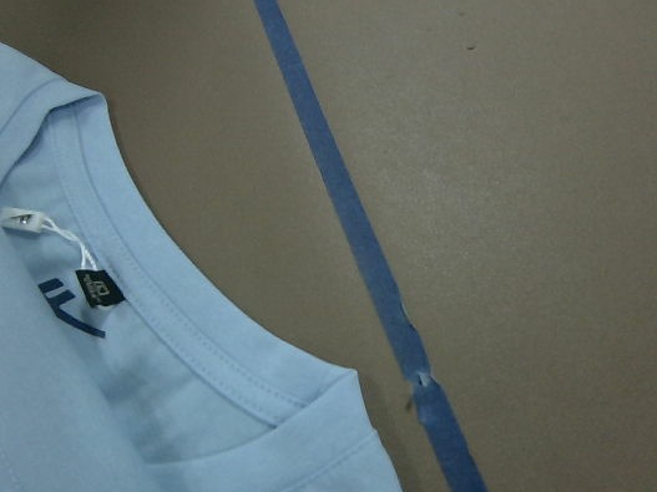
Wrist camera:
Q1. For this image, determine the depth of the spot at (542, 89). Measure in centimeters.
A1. approximately 23.3 centimeters

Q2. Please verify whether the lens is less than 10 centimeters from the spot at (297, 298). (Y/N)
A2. N

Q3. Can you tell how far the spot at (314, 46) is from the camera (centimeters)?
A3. approximately 25.4 centimeters

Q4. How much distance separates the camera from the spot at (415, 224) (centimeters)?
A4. approximately 20.7 centimeters

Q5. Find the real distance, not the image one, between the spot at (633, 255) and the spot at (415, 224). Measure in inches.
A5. approximately 2.9 inches

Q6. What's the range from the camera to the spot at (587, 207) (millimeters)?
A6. approximately 206 millimeters

